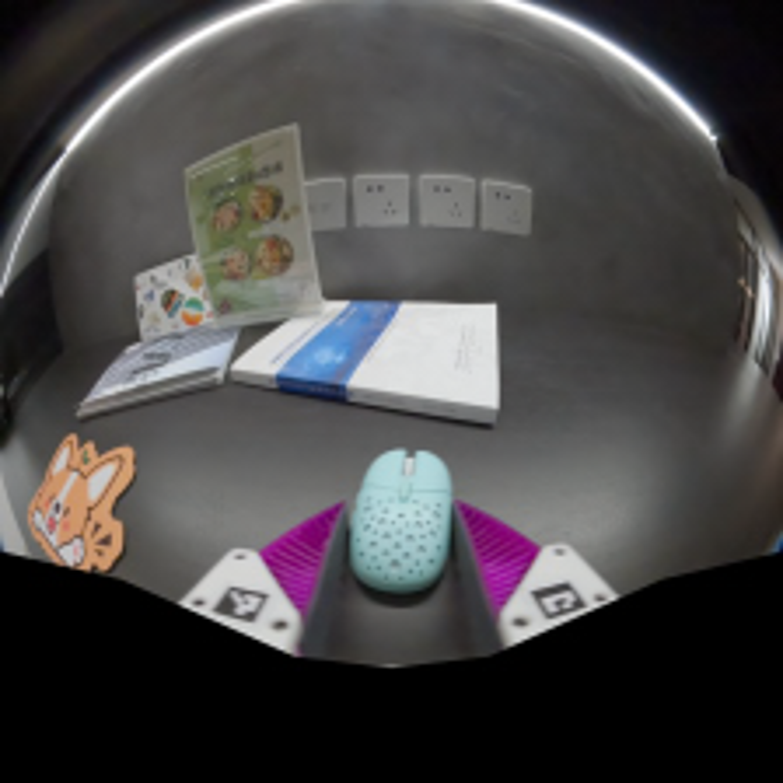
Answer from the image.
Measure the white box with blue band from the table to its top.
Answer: Its top is 3 centimetres up.
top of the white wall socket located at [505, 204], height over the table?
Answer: Its top is 23 centimetres up.
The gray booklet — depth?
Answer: Depth: 37 centimetres.
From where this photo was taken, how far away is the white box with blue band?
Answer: It's about 33 centimetres away.
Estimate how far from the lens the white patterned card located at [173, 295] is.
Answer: About 46 centimetres from the camera.
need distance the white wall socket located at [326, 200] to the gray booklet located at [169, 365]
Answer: My estimate is 35 centimetres.
